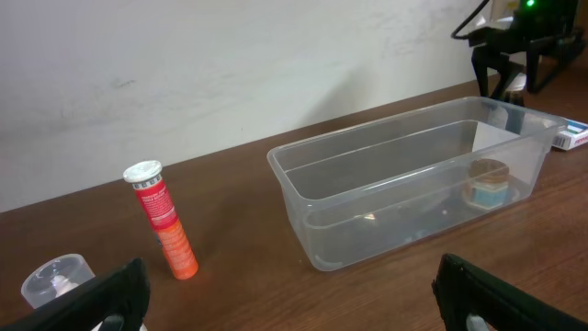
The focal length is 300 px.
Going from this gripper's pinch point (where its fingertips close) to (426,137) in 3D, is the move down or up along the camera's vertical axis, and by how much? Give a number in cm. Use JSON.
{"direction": "up", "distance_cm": 7.5}

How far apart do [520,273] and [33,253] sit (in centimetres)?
60.3

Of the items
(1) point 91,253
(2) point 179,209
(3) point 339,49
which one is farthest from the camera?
(3) point 339,49

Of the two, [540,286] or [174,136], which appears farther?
[174,136]

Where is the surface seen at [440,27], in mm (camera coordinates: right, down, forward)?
(362, -346, 735)

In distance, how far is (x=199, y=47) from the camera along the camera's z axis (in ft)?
1.822

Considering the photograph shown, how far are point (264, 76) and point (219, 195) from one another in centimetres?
27.8

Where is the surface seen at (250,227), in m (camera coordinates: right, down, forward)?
(-0.060, 0.082, 0.399)

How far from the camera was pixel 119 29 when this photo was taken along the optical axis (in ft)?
1.640

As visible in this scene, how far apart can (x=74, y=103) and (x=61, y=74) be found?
5.1 cm

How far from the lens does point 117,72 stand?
0.523 m

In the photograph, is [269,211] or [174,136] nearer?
[269,211]

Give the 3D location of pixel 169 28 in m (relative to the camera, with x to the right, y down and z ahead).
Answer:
(-0.222, -0.245, 0.525)

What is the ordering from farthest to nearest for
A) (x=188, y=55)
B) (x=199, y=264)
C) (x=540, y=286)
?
(x=188, y=55) → (x=199, y=264) → (x=540, y=286)

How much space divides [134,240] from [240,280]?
0.188 m

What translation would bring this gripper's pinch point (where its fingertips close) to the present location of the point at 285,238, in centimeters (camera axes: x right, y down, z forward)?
(-1.1, 5.6, 27.6)

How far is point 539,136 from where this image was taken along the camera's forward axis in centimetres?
32.3

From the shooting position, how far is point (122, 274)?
3.22 inches

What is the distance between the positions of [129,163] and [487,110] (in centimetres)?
63.1

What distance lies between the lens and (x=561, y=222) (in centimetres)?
32.7

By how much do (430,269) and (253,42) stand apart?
0.501 metres

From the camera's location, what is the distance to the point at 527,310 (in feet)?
0.200

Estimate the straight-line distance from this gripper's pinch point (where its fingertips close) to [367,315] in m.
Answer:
0.208

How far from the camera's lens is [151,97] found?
560 millimetres

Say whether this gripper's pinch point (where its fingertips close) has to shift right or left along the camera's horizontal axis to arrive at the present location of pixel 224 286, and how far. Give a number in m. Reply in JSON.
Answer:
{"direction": "left", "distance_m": 0.074}

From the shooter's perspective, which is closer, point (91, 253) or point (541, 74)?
point (91, 253)

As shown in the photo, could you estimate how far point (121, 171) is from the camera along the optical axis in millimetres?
596
